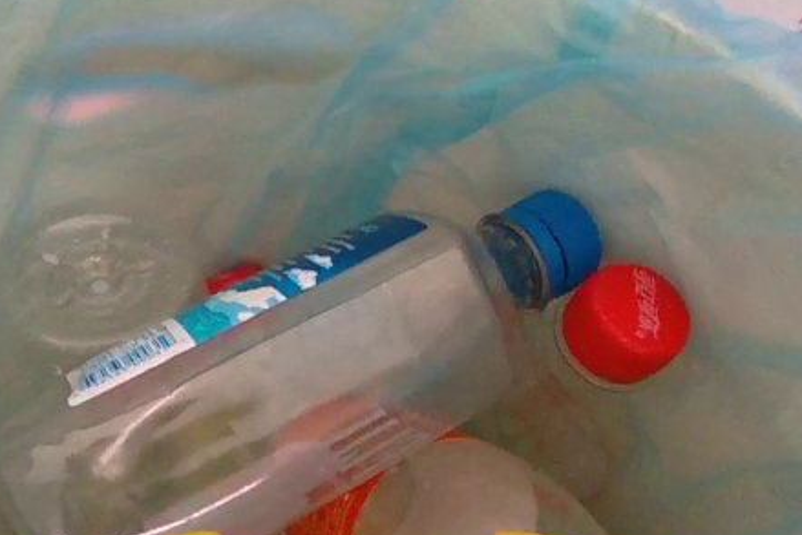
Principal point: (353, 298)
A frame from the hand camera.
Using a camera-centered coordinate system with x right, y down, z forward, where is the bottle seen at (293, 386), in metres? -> (-0.013, 0.020, 0.160)
